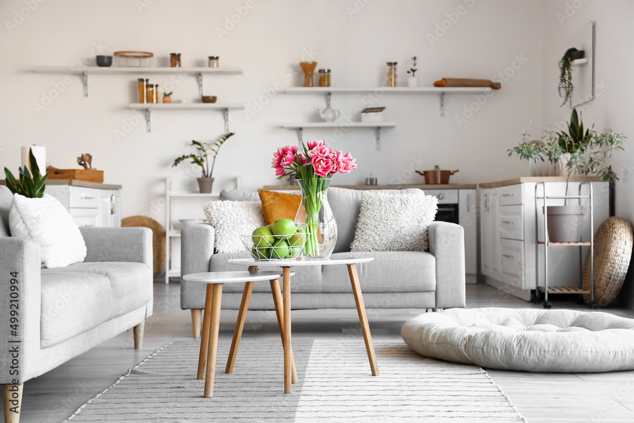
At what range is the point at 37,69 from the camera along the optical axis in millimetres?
5746

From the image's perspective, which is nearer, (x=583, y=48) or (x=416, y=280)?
(x=416, y=280)

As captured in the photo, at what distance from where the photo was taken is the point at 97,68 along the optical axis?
571 cm

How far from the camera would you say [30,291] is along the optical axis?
5.75ft

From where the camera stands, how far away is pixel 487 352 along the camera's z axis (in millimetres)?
2354

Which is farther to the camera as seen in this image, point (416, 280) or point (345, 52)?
point (345, 52)

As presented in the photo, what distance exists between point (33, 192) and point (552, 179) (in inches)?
131

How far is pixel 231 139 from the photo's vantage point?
5898 mm

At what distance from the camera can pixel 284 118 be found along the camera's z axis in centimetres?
590

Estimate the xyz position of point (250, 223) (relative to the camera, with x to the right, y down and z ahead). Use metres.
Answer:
(-0.38, 0.07, 3.39)

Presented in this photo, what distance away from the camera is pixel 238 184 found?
19.0 ft

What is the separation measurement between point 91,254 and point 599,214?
3.40m

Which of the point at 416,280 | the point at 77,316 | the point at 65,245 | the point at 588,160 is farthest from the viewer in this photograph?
the point at 588,160

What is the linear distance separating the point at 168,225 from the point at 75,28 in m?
2.16

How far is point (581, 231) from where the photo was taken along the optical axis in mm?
4113

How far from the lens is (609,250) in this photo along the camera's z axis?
3.91 metres

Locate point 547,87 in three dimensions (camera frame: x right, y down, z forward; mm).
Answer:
(2203, -1188, 5699)

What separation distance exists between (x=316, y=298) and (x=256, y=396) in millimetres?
1102

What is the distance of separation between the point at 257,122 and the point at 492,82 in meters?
2.35

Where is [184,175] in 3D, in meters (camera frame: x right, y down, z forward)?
(-1.31, -0.35, 5.88)

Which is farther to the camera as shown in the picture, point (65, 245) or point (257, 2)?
point (257, 2)

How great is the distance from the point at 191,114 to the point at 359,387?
4302mm

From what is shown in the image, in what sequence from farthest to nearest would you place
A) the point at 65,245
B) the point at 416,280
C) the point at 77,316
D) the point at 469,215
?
the point at 469,215, the point at 416,280, the point at 65,245, the point at 77,316
